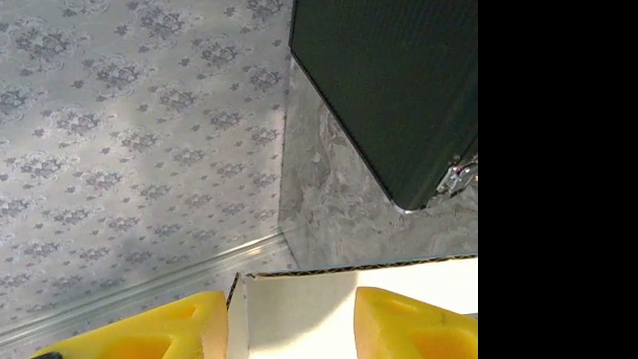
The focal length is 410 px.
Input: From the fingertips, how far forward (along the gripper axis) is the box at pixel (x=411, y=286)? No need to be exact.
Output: 1in
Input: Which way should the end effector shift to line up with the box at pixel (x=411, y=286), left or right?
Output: right
